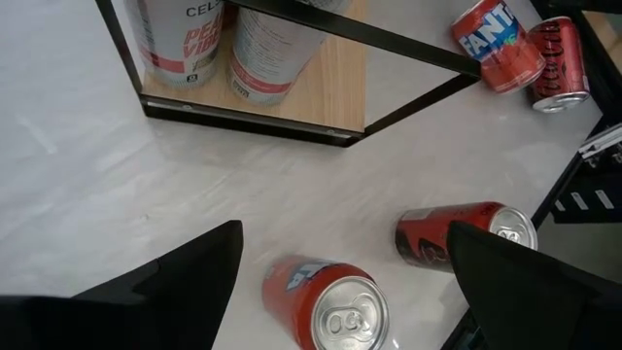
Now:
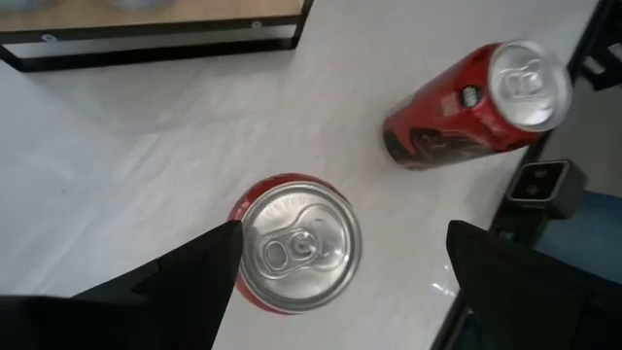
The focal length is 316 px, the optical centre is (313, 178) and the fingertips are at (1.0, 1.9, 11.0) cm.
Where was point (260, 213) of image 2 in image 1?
[332, 293]
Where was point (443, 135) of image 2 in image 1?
[445, 253]
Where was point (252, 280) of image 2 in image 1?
[317, 339]
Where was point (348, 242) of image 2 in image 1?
[379, 325]
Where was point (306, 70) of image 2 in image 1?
[349, 166]
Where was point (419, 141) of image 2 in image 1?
[424, 249]
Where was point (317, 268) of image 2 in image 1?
[357, 339]
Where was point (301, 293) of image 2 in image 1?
out of view
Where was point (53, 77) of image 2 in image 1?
[167, 124]
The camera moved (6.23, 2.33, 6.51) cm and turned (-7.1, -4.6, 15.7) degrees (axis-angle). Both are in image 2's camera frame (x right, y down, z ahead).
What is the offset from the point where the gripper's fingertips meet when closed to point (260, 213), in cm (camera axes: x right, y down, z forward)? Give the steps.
In image 1: (332, 293)
Lens distortion: small
With the camera's turn undone = (332, 293) rotated by (7.1, 4.6, -15.7) degrees = (381, 239)
Parallax in x = 381 - 260 = 121 px
Pixels from centre = 381 - 313 = 68 px
Depth = (focal length · move right - pixels from centre · move ahead) / parallax = (316 · 6.23 - 68 · 6.51) / 121 = (1968.68 - 442.68) / 121 = 1526 / 121 = 12.6 cm
Right of the camera = (x - centre x) · depth / focal length = (260 - 313) · 12.6 / 316 = -2.1 cm
Down from the camera = (y - centre y) · depth / focal length = (213 - 178) · 12.6 / 316 = 1.4 cm
From the fingertips = (right, down, depth) - fingertips = (-2.1, 1.4, 12.6) - (1.0, 1.9, 11.0) = (-3.1, -0.5, 1.6) cm
Is that point where the fingertips would close? no
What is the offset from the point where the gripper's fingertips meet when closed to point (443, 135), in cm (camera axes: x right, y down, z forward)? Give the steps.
In image 1: (445, 253)
Lens distortion: small
With the camera's turn undone = (445, 253) rotated by (7.1, 4.6, -15.7) degrees = (484, 173)
Parallax in x = 484 - 443 = 41 px
Pixels from centre = 484 - 313 = 171 px
Depth = (focal length · move right - pixels from centre · move ahead) / parallax = (316 · 6.23 - 171 · 6.51) / 41 = (1968.68 - 1113.21) / 41 = 855.47 / 41 = 20.9 cm
Right of the camera = (x - centre x) · depth / focal length = (443 - 313) · 20.9 / 316 = 8.6 cm
Down from the camera = (y - centre y) · depth / focal length = (135 - 178) · 20.9 / 316 = -2.8 cm
From the fingertips = (right, down, depth) - fingertips = (8.6, -2.8, 20.9) - (1.0, 1.9, 11.0) = (7.6, -4.7, 9.9) cm
Is that point where the fingertips would close? no
